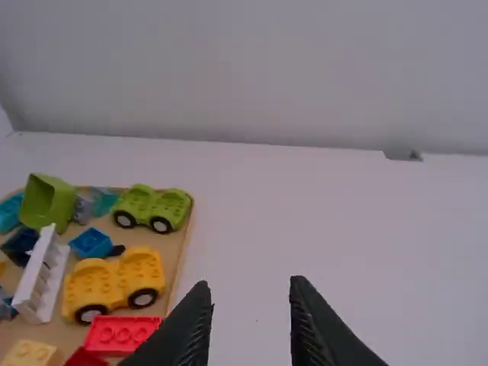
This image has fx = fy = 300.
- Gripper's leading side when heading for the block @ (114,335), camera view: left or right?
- left
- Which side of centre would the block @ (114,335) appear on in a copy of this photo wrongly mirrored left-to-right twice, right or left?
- left
